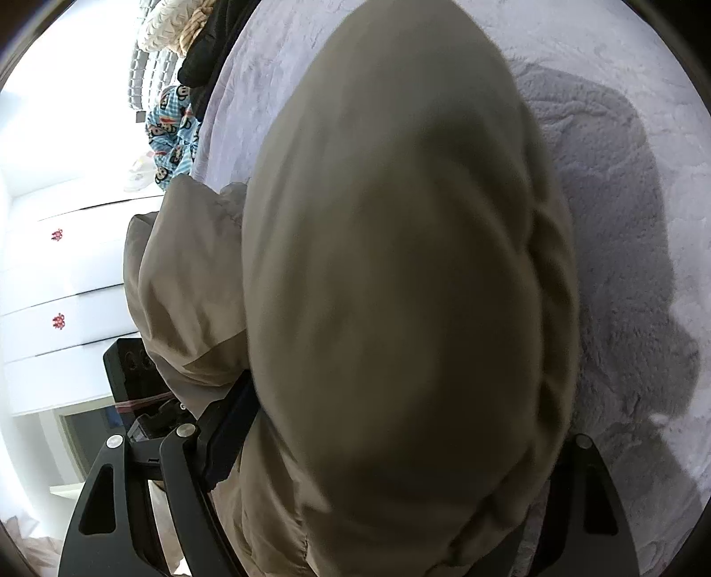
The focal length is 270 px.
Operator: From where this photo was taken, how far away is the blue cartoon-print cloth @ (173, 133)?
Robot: Roughly 24 in from the viewpoint.
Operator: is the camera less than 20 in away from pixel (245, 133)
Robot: yes
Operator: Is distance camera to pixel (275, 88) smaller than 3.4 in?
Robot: no
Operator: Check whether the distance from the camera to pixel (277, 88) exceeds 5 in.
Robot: yes
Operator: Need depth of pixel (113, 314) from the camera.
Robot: Roughly 60 in from the viewpoint.
